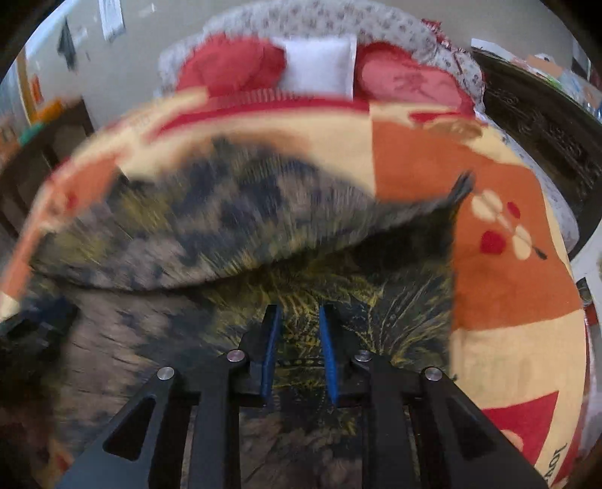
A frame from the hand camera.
Range to the surface at (239, 162)? Measure in centimetres. Leave out the unit. -> 17.1
Is the surface at (226, 388) further away from the camera than the surface at (212, 154)? (yes/no) -> No.
how far away is the surface at (471, 192) from the camera in this shot
Measure in centimetres. Leave out the unit. -> 18.5
How far is the surface at (403, 79) located from the surface at (215, 256)? Measure in centimetres. Leave out the unit. -> 73.7
Tell me the distance from the camera to the surface at (299, 118). Measure in centimetres. Leave out the unit. -> 21.7
For this image, determine the depth of the surface at (215, 256). Measure in centimetres. Leave out the unit. -> 14.7
How far is the surface at (403, 79) from me, looking through this camera? Measure in centimetres. Leave out the unit. -> 50.8
